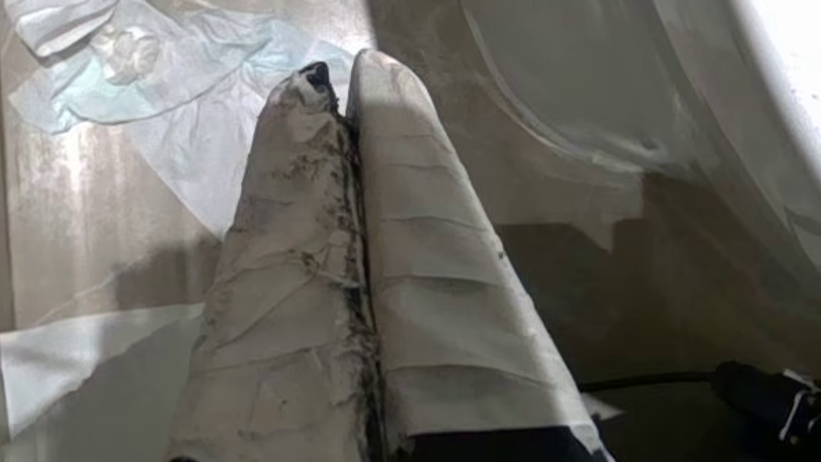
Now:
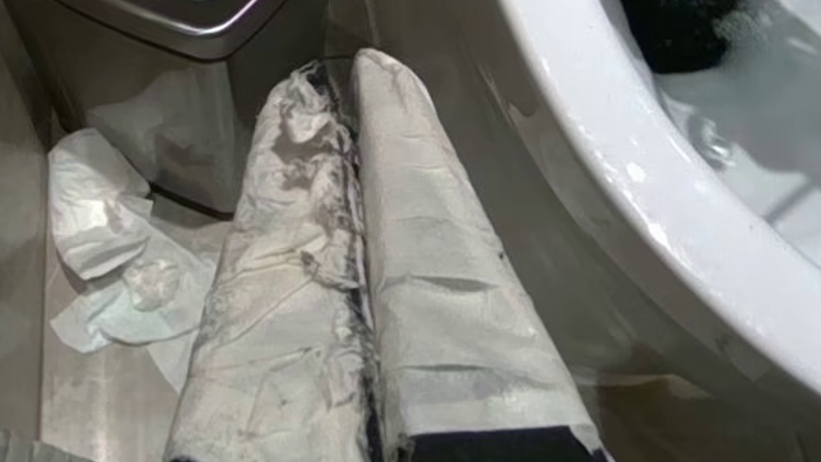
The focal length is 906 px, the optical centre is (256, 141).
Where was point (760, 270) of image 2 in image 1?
out of view
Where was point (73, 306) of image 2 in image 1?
[34, 79]
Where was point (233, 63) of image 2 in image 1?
out of view
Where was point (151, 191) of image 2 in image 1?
out of view
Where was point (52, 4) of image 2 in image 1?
out of view
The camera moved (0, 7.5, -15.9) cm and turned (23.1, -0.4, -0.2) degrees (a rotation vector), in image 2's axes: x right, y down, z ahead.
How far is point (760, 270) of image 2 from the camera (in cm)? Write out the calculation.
Match in image 1: out of view, so can't triangulate
Estimated depth ≈ 35.5 cm
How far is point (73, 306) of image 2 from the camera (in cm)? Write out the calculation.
Match in image 1: (34, 79)
Lens distortion: small
Corrected for the turn = (34, 79) rotated by (-23.1, 0.4, 0.2) degrees = (28, 455)
Disparity in y = 455 − 306 = 149 px
Pixels from centre = 455 − 141 = 314 px
Depth = (focal length × move down − pixels from centre × move ahead) ÷ disparity = (906 × 7.5 − 314 × (-15.9)) ÷ 149 = (6795 − (-4992.6)) ÷ 149 = 11787.6 ÷ 149 = 79.1 cm
